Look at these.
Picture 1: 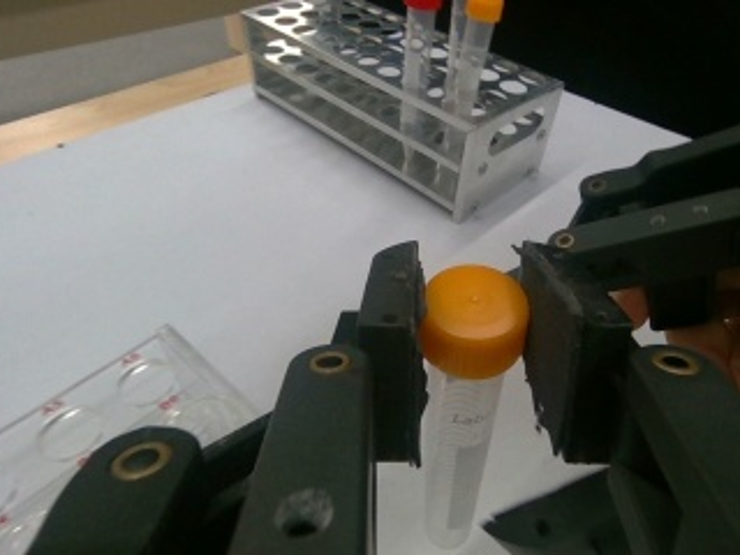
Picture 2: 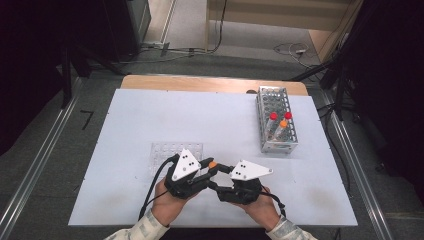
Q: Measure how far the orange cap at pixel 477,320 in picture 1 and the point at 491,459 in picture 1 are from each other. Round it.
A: 0.15 m
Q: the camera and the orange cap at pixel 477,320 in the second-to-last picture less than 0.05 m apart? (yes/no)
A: no
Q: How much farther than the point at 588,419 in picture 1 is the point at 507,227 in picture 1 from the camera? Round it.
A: 0.26 m
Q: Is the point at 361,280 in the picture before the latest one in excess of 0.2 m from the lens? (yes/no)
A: yes
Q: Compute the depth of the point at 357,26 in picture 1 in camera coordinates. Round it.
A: 0.40 m
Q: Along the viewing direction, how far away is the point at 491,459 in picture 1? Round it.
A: 0.22 m
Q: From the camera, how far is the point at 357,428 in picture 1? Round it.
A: 0.06 m
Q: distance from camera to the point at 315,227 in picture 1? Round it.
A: 0.34 m
